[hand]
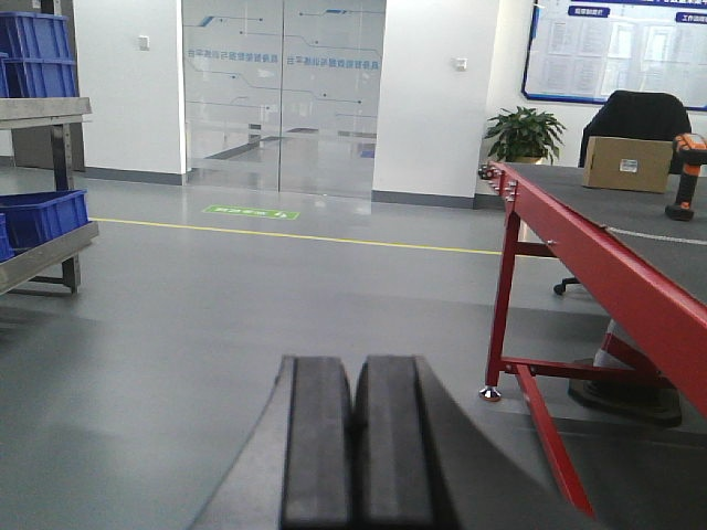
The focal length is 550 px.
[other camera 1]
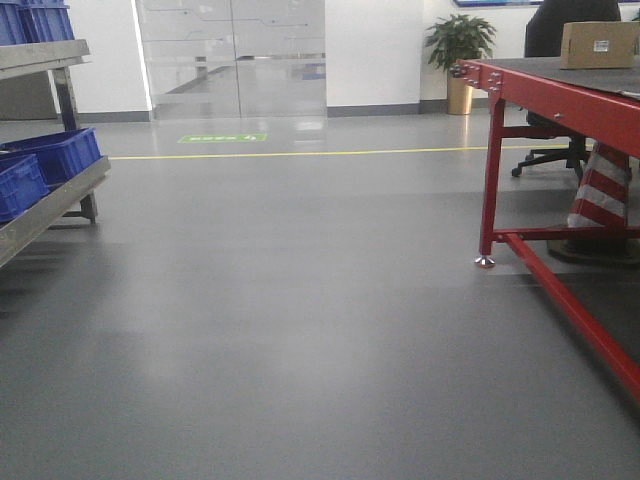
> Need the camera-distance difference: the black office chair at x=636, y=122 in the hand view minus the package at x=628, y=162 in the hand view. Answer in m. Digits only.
1.31
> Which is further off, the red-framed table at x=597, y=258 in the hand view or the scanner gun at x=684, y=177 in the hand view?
scanner gun
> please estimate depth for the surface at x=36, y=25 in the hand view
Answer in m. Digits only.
1.95
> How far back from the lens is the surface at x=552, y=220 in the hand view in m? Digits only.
1.31
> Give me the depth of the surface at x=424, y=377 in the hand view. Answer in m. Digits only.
0.10
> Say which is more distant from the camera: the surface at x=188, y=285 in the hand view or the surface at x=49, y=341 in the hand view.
surface at x=188, y=285 in the hand view
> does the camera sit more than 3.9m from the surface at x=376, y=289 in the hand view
no
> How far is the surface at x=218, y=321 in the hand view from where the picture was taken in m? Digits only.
2.32
